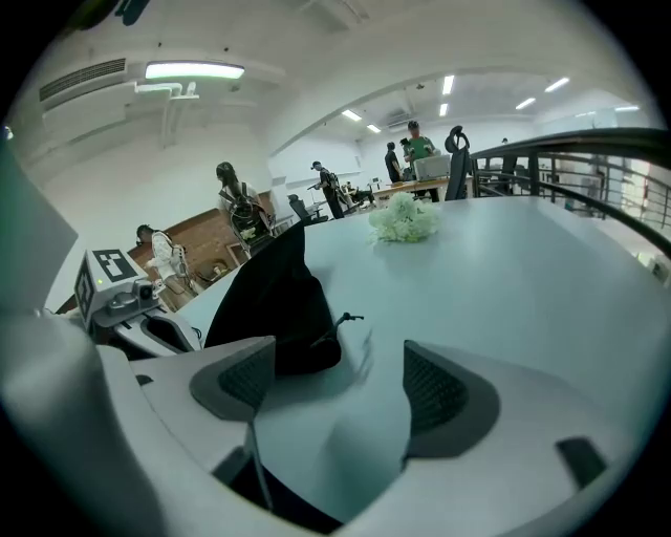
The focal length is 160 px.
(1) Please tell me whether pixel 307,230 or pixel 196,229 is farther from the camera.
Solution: Pixel 196,229 lies farther out.
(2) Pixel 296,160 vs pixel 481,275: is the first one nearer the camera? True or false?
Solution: false
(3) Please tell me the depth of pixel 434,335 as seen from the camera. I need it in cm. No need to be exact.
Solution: Approximately 13 centimeters.
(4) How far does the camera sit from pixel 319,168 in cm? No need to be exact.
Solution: Maybe 342 centimeters.
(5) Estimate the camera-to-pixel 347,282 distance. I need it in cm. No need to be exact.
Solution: Maybe 27 centimeters.
